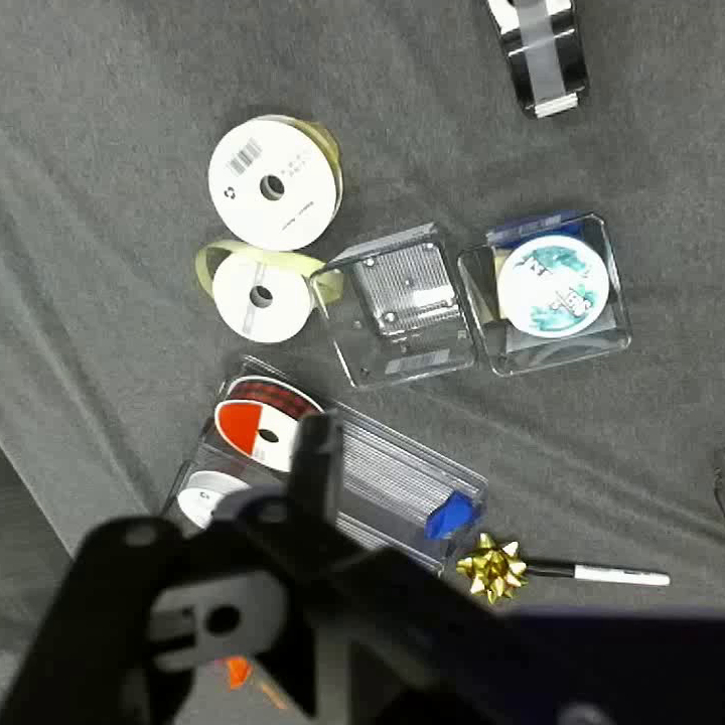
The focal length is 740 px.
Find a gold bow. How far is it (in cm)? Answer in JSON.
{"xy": [494, 567], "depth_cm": 71.2}
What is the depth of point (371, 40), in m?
0.528
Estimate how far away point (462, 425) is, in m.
0.660
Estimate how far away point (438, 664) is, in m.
0.078
